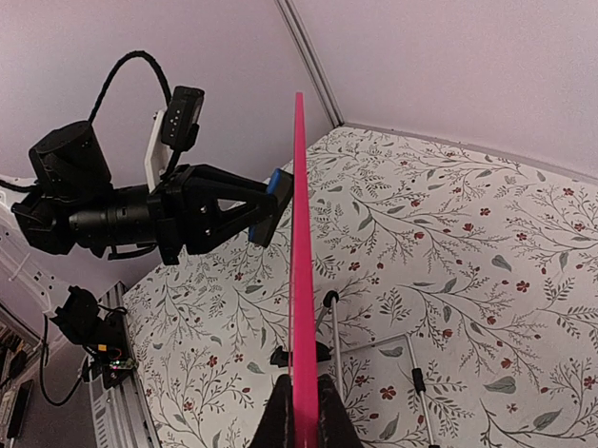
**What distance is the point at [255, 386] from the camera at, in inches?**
It's about 15 inches away.

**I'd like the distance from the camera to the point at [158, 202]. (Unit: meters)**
That's 0.24 meters.

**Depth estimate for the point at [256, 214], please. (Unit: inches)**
It's roughly 11 inches from the lens.

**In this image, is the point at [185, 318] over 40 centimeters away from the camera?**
yes

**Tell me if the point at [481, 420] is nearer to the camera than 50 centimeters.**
yes

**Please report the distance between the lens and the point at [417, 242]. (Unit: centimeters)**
About 44 centimeters.

